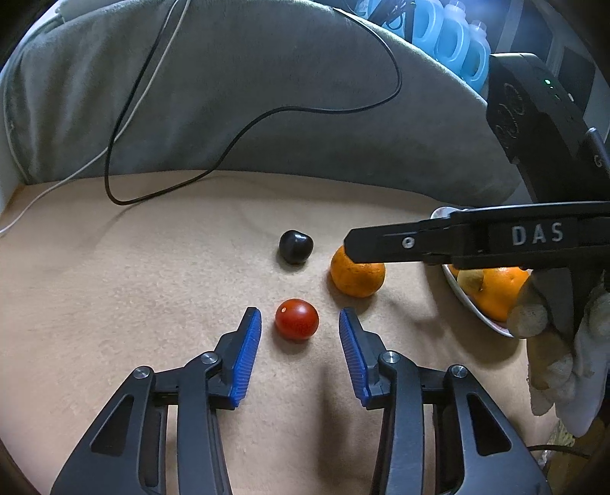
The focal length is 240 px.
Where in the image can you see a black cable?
[246,127]

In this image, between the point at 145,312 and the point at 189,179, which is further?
the point at 189,179

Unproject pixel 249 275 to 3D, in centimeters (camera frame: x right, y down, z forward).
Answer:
(-3.4, 1.5, 15.6)

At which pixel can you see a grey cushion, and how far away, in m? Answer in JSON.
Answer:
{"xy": [266, 95], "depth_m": 0.176}

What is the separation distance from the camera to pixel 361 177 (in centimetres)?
27.7

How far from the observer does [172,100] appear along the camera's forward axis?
0.507 ft

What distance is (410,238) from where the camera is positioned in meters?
0.10

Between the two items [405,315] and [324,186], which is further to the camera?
[324,186]

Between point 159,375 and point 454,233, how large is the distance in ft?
0.40

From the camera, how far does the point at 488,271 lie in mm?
169

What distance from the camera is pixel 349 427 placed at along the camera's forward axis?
10.6cm

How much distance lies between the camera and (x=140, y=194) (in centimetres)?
17.5

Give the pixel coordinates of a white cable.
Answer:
[138, 104]

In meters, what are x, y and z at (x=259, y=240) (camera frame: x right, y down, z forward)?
(-0.032, -0.010, 0.178)

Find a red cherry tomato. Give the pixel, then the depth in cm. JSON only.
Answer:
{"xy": [296, 319], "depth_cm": 12.6}

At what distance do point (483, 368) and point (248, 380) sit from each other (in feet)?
0.67

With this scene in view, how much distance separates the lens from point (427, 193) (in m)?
0.32

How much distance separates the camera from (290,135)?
0.704 ft

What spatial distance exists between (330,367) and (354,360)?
5.3 centimetres

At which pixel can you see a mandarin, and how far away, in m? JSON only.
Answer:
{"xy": [356, 275], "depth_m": 0.150}

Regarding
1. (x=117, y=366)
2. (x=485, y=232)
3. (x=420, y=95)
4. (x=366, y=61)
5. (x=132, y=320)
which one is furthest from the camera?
(x=420, y=95)

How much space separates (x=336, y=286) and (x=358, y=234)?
0.175ft

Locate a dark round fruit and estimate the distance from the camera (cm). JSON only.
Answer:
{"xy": [295, 246], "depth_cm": 16.4}
